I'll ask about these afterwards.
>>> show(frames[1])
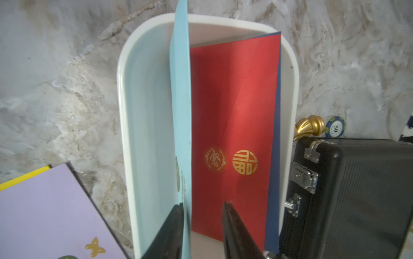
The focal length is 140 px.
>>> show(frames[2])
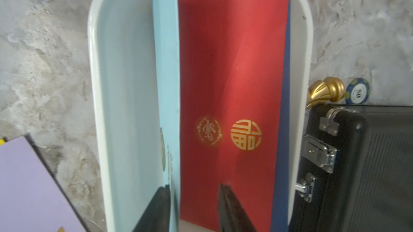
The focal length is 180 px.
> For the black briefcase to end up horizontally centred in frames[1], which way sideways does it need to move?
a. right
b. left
b
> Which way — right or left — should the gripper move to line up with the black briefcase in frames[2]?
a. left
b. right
b
